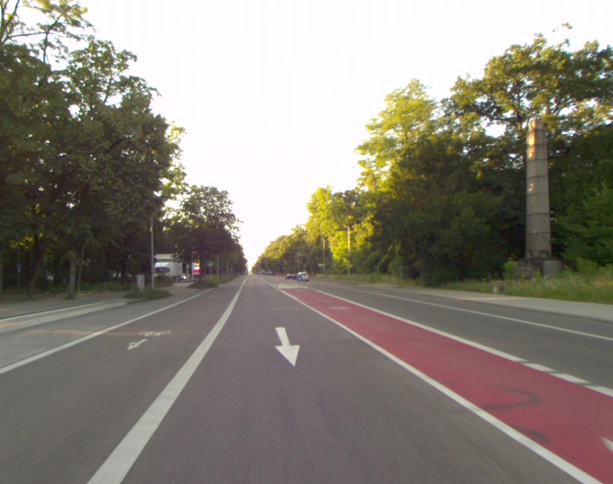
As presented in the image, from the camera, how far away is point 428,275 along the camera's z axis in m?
35.5

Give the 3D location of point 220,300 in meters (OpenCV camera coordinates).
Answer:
(-5.14, 3.46, 25.17)

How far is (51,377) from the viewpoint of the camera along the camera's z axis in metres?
6.95

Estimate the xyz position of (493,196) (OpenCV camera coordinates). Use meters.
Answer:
(12.98, -3.03, 33.38)

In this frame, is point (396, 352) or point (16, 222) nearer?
point (396, 352)

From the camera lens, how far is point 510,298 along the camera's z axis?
959 inches

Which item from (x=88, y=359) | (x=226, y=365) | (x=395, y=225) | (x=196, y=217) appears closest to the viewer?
(x=226, y=365)

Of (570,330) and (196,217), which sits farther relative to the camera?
(196,217)

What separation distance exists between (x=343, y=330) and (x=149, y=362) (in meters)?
5.32

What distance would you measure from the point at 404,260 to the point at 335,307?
84.2ft

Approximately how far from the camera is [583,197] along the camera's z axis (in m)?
31.2

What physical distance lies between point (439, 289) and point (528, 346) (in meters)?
24.5

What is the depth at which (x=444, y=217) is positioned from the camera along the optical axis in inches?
1267

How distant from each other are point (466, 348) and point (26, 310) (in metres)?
17.8

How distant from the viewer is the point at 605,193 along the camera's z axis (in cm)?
2890

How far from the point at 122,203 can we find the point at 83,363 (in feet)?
56.0

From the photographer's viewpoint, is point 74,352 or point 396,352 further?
point 74,352

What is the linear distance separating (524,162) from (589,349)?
31.3 meters

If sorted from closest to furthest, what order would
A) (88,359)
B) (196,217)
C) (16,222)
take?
(88,359) < (16,222) < (196,217)

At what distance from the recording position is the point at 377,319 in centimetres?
1452

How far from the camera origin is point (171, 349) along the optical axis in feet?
30.7

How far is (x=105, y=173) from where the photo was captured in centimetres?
2270

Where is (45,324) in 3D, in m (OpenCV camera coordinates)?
(-9.19, 2.89, 14.48)
